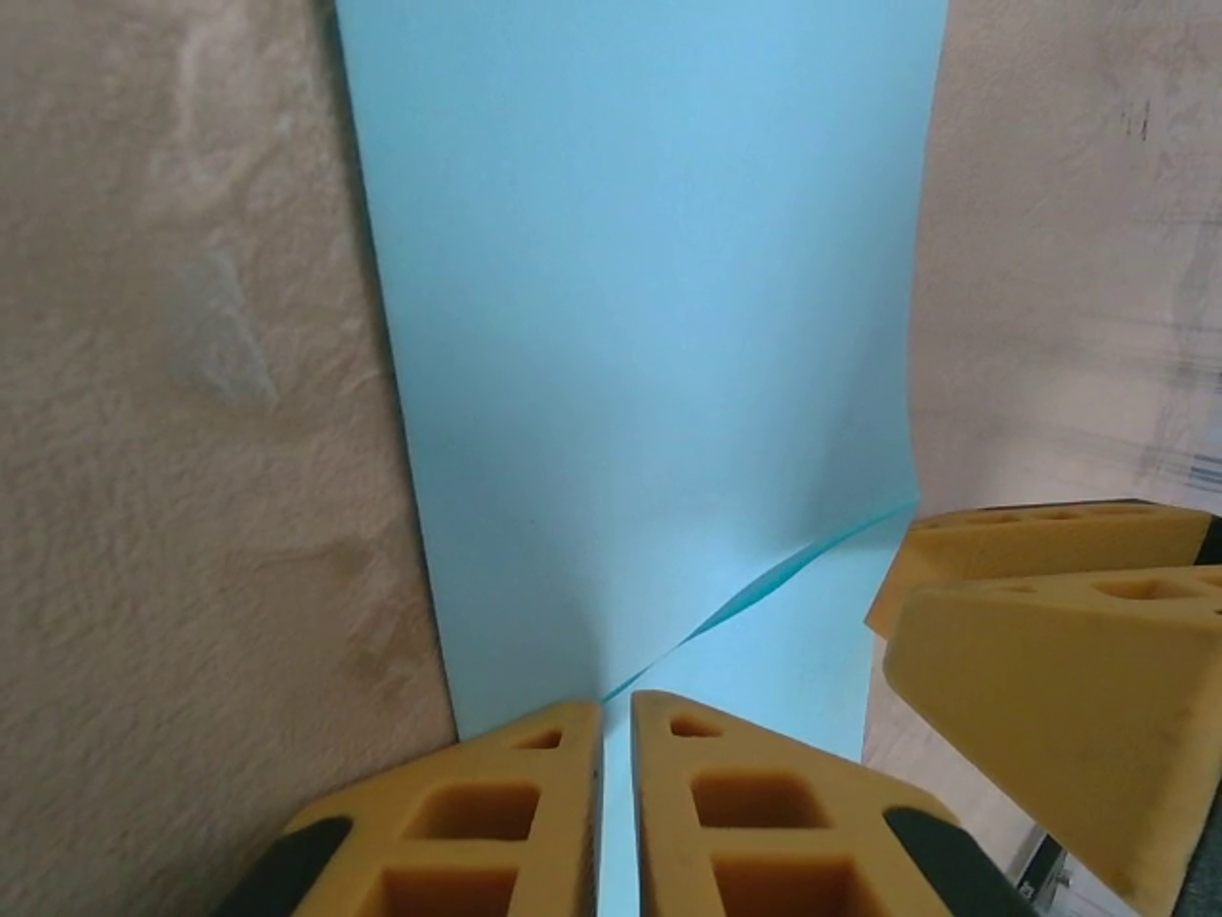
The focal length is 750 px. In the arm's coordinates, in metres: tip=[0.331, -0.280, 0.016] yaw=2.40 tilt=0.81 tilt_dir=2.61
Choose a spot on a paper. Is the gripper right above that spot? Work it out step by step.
Paper: pixel (642, 209)
Spot straight below the gripper: (597, 717)
Error right in the image ≈ 0.004 m
Error up in the image ≈ 0.062 m
Image right, in the arm's axes = (cos(yaw), sin(yaw)) = (cos(2.40), sin(2.40)) = (-0.737, 0.675)
Image up, in the arm's axes = (-sin(yaw), cos(yaw)) = (-0.675, -0.737)
Move = error right × image right + error up × image up = 0.004 × (-0.737, 0.675) + 0.062 × (-0.675, -0.737) = (-0.045, -0.043) m
Target = tip + move = (0.331, -0.280) + (-0.045, -0.043) = (0.286, -0.323) m
Length of the move = √((-0.045)² + (-0.043)²) = 0.062 m
Lined up (within 0.02 m)? 0.062 ≥ 0.02, so no
